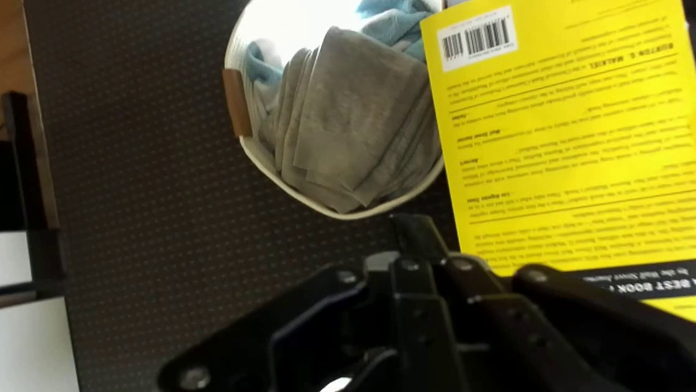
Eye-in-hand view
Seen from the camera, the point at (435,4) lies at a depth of 74.5 centimetres.
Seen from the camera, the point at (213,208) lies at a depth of 112.7 centimetres.
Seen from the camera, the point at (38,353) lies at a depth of 112.7 centimetres.
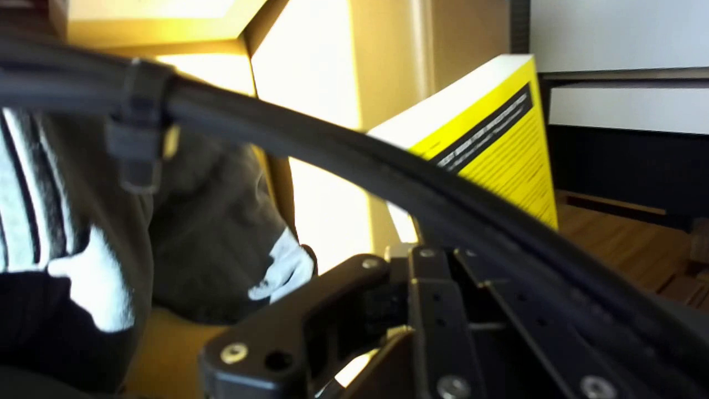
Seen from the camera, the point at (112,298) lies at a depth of 27.6 centimetres.
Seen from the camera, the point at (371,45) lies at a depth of 30.4 centimetres.
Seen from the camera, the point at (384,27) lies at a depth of 28.9 centimetres.
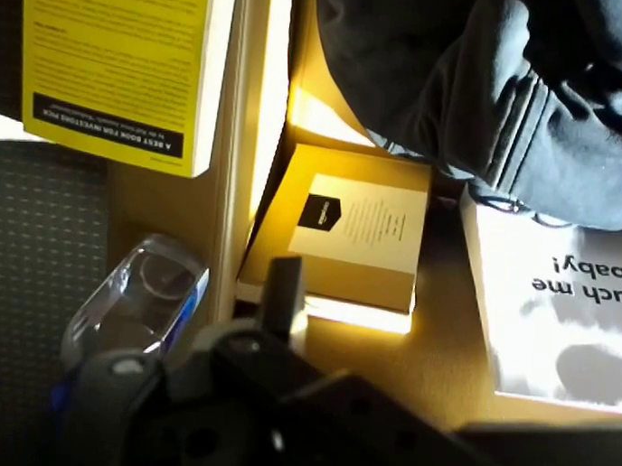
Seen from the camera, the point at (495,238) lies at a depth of 66.8 centimetres.
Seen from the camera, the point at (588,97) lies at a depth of 55.7 centimetres.
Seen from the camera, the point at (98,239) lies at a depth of 134.7 centimetres.
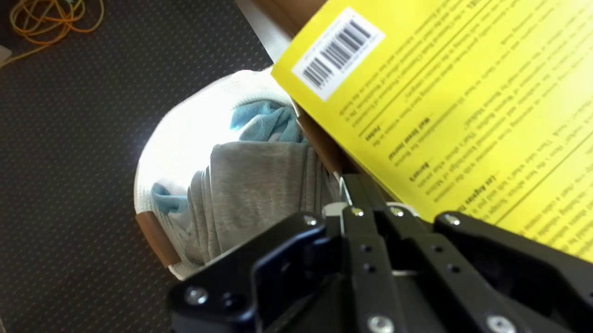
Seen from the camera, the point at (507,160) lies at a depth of 15.1 centimetres.
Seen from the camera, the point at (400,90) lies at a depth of 16.7 centimetres.
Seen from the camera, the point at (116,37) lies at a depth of 119.8 centimetres.
